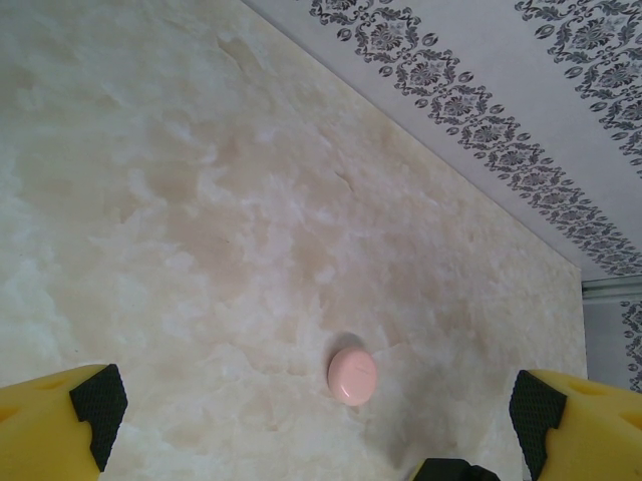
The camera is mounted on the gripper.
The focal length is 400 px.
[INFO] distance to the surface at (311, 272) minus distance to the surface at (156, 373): 95 mm
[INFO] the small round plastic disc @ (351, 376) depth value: 334 mm
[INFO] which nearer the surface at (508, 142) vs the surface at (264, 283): the surface at (264, 283)
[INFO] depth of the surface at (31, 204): 236 mm
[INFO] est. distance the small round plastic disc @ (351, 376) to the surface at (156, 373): 157 mm
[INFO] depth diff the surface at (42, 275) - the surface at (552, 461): 152 mm
